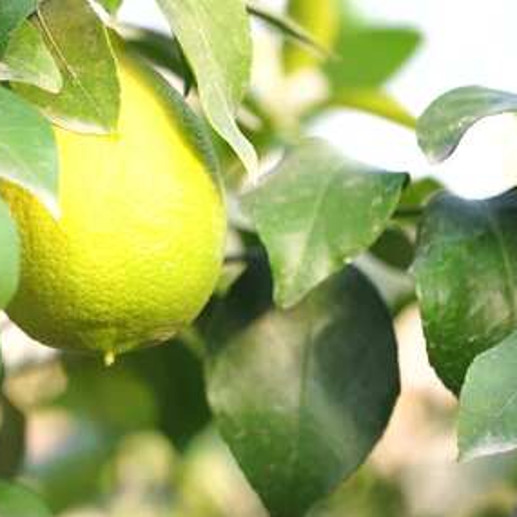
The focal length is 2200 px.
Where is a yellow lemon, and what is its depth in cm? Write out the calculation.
Location: (122, 229)
Endpoints: (75, 349), (173, 91)
Span in the image = sqrt((173 - 75)^2 + (349 - 91)^2) = 276 px
Physical span: about 8.0 cm
Depth = focal length * physical span / span in the image = 2200 * 8.0 / 276 = 63.8 cm
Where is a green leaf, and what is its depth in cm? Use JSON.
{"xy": [302, 387], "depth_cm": 71.0}
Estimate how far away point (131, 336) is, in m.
0.653
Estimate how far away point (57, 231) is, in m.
0.627
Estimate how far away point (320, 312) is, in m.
0.730
